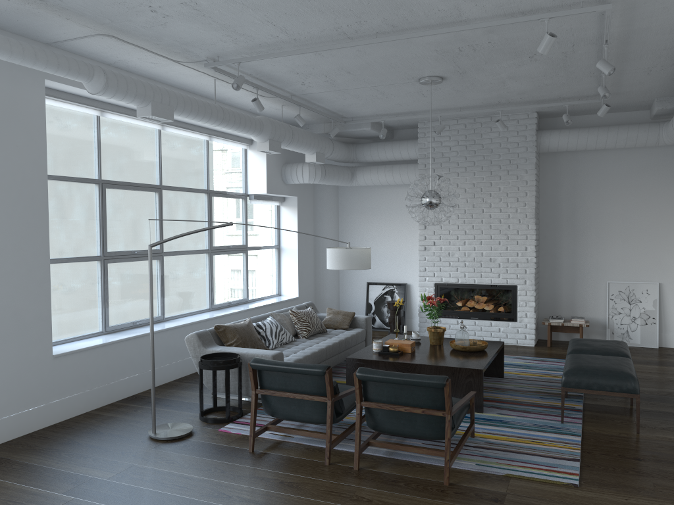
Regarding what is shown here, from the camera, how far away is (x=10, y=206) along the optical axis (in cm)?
462

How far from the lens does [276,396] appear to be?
4.34 m

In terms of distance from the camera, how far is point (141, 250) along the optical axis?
642 centimetres

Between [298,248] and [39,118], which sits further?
[298,248]

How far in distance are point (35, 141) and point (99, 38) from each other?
39.2 inches

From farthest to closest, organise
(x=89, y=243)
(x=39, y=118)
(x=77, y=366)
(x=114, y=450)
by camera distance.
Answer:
(x=89, y=243)
(x=77, y=366)
(x=39, y=118)
(x=114, y=450)

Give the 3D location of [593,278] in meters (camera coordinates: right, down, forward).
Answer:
(3.63, 0.37, 8.27)

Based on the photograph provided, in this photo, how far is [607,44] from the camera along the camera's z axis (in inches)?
188

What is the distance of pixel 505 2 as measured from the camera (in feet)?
13.4

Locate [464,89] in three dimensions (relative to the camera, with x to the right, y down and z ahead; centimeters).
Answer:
(144, -185, 662)

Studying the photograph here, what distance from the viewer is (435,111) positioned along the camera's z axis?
310 inches

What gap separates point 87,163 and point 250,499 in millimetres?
19423

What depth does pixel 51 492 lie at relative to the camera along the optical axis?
3.70m

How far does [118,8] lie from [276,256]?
21.0 m

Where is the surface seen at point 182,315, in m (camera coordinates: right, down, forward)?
(-1.88, 0.76, 7.09)

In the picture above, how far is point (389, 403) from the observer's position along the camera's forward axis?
3971 millimetres

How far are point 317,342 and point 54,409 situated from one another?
2.66 metres

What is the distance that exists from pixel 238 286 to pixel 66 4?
37.2 meters

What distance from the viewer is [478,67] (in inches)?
226

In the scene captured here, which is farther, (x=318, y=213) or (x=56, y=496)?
(x=318, y=213)

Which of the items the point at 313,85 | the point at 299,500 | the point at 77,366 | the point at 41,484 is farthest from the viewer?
the point at 313,85

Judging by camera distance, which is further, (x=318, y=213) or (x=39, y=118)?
(x=318, y=213)

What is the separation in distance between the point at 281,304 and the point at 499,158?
377 cm
